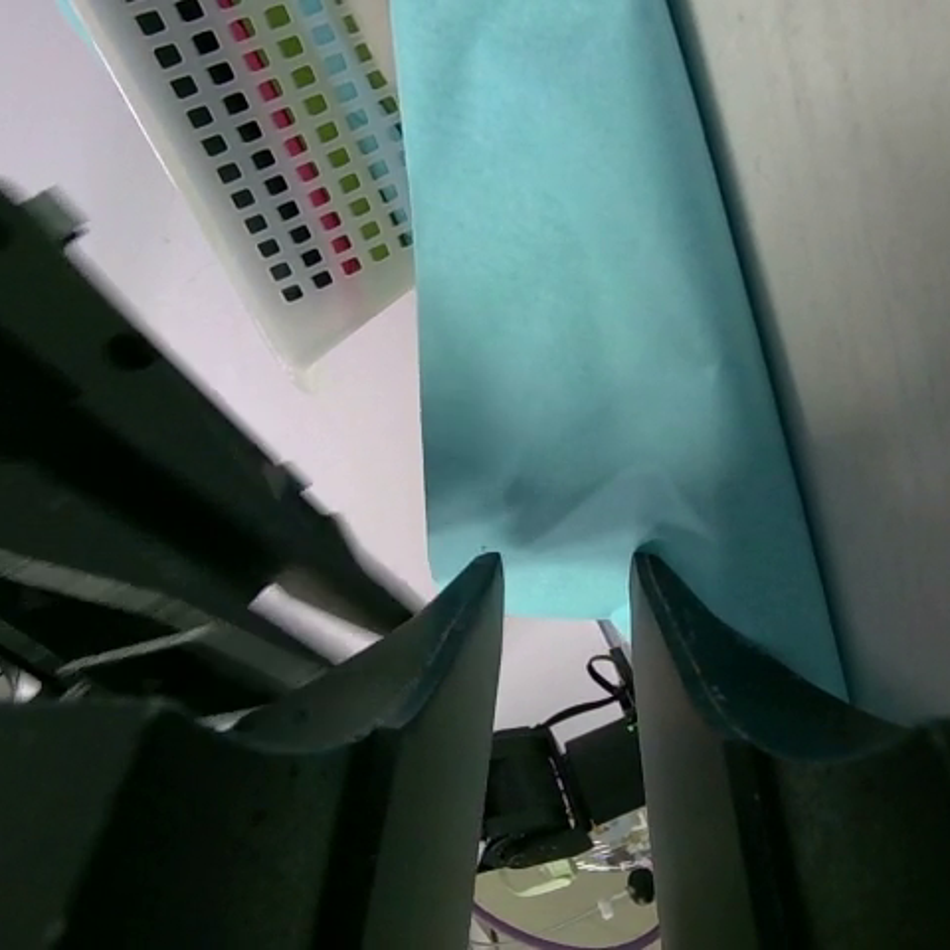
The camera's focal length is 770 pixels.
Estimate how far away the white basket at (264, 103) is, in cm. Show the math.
Actual size ≈ 9.2 cm
Edges: (181, 188), (382, 73)
Size in the image = √((382 - 181)² + (188 - 73)²) = 232 px
Distance from the camera = focal length × actual size / size in the image = 770 × 9.2 / 232 = 30.5 cm
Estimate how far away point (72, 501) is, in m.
0.140
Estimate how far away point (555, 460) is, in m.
0.156
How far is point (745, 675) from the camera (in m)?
0.088
